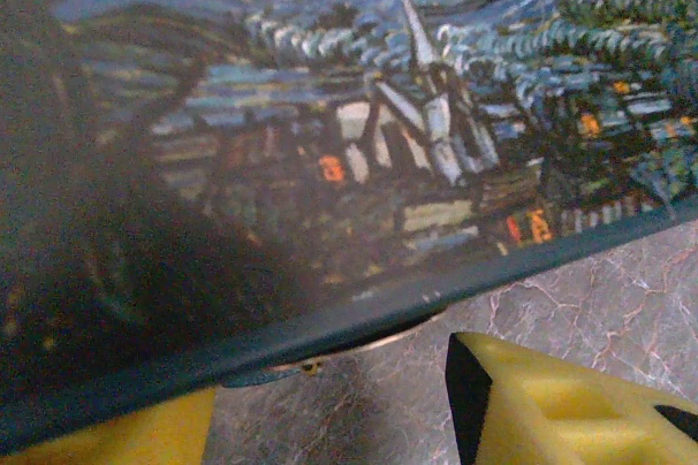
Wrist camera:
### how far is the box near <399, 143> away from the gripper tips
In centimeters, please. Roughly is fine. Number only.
6

